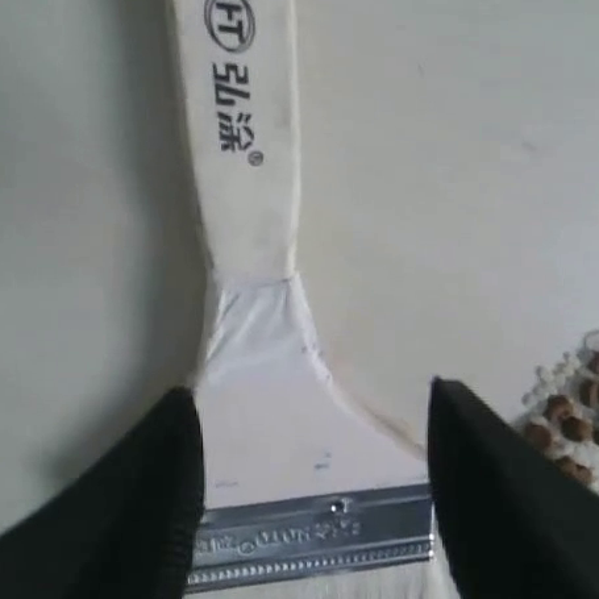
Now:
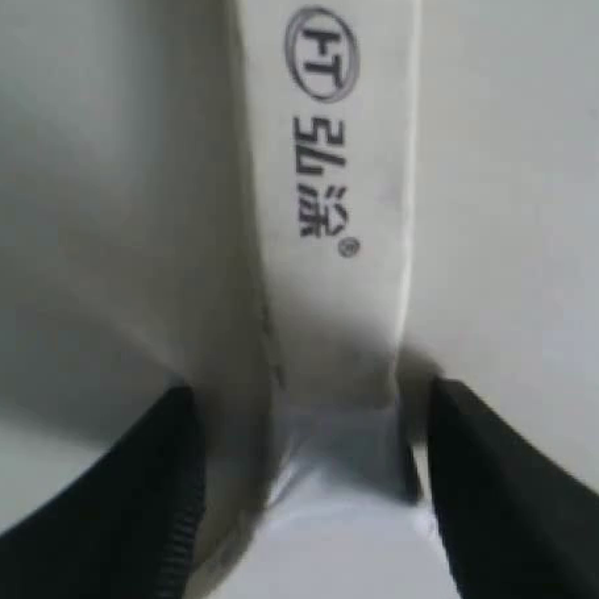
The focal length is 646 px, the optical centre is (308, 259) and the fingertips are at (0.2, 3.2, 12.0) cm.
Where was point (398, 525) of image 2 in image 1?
[301, 375]
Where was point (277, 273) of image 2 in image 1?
[204, 178]
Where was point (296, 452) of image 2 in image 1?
[225, 316]
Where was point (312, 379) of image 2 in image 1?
[233, 260]
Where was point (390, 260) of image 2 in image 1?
[285, 167]
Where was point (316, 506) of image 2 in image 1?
[242, 360]
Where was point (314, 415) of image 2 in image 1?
[236, 288]
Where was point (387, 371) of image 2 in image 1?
[287, 253]
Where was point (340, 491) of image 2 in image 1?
[258, 348]
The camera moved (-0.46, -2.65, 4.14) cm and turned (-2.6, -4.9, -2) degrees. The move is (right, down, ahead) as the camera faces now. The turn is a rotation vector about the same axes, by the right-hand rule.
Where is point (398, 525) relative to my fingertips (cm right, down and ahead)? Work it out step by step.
Same point in image 1: (301, 375)
Lens distortion: small
With the camera's turn undone = (301, 375) rotated by (2.6, 4.9, 2) degrees = (353, 346)
Disparity in y = 346 - 525 = -179 px
Pixels from centre = 346 - 259 = 87 px
Depth = (focal length * move down - pixels from centre * move ahead) / disparity = (646 * (-2.65) - 87 * 4.14) / (-179) = (-1711.9 - 360.18) / (-179) = -2072.08 / (-179) = 11.6 cm
Right of the camera = (x - centre x) * depth / focal length = (398 - 308) * 11.6 / 646 = 1.6 cm
Down from the camera = (y - centre y) * depth / focal length = (525 - 259) * 11.6 / 646 = 4.8 cm
From the fingertips = (right, down, depth) - fingertips = (1.6, 4.8, 11.6) - (0.2, 3.2, 12.0) = (1.4, 1.6, -0.4) cm
Between the fingers? maybe
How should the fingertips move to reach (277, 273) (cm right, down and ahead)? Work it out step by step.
Same point in image 1: (204, 178)
Lens distortion: small
With the camera's turn undone = (204, 178) rotated by (2.6, 4.9, 2) degrees = (263, 146)
Disparity in y = 146 - 273 = -127 px
Pixels from centre = 146 - 259 = -113 px
Depth = (focal length * move down - pixels from centre * move ahead) / disparity = (646 * (-2.65) - (-113) * 4.14) / (-127) = (-1711.9 - (-467.82)) / (-127) = -1244.08 / (-127) = 9.8 cm
Right of the camera = (x - centre x) * depth / focal length = (277 - 308) * 9.8 / 646 = -0.5 cm
Down from the camera = (y - centre y) * depth / focal length = (273 - 259) * 9.8 / 646 = 0.2 cm
From the fingertips = (right, down, depth) - fingertips = (-0.5, 0.2, 9.8) - (0.2, 3.2, 12.0) = (-0.7, -3.0, -2.2) cm
Between the fingers? no
